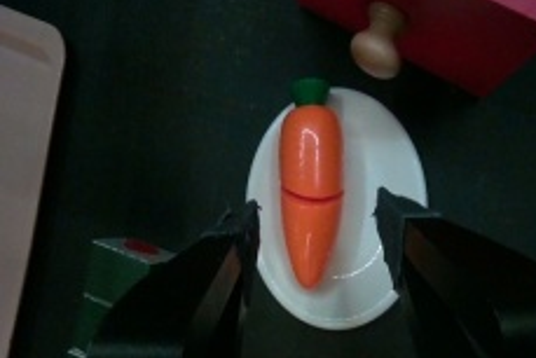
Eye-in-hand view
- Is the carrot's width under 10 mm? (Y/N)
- N
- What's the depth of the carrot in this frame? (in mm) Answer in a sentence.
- Its depth is about 175 mm.
